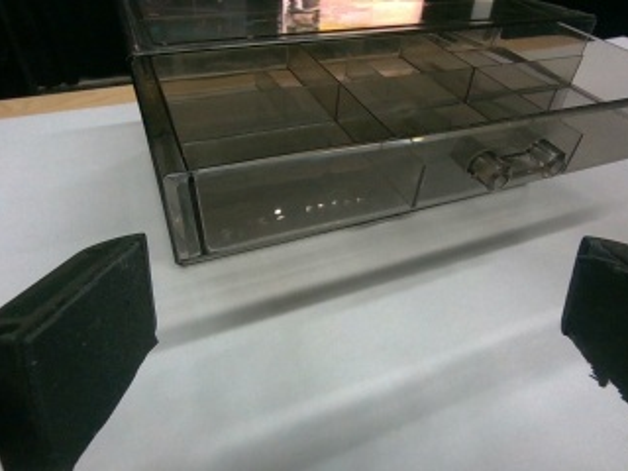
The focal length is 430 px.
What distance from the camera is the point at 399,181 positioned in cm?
13.9

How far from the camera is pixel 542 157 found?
0.490 ft

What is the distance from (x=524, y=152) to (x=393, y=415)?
4.28 inches

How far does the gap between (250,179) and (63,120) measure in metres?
0.298

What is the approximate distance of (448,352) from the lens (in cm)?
18.5

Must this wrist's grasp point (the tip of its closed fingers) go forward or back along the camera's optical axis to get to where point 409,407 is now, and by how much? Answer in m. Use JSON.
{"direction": "forward", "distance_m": 0.052}

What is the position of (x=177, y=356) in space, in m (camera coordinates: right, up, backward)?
(-0.057, -0.051, -0.180)

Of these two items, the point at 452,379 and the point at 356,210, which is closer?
the point at 356,210

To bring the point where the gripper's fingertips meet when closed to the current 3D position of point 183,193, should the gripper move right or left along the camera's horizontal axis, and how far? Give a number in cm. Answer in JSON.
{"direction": "left", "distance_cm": 4.5}

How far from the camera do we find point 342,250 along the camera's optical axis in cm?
23.3

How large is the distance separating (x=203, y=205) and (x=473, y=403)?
129 mm

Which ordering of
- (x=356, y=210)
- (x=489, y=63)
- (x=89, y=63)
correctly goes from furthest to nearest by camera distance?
(x=89, y=63), (x=489, y=63), (x=356, y=210)

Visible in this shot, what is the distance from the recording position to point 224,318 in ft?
0.640

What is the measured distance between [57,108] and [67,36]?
161.3cm

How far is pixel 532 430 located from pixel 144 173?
0.852 feet

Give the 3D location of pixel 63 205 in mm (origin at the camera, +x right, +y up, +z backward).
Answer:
(-151, 18, -256)

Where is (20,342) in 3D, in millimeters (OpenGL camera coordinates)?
(-36, -13, -52)

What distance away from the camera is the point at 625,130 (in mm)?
170

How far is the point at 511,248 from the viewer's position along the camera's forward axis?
238 millimetres

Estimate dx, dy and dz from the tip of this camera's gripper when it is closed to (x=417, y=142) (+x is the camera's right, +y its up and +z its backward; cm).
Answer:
(2.1, 3.7, -1.9)

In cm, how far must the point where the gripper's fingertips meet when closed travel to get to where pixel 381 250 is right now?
12.3

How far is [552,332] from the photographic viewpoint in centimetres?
19.4

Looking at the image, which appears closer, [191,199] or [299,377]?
[191,199]

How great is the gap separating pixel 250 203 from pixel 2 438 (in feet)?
0.261

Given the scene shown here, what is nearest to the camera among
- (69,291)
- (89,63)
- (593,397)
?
(69,291)

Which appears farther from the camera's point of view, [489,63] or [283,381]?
[489,63]

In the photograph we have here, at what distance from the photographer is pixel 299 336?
0.189m
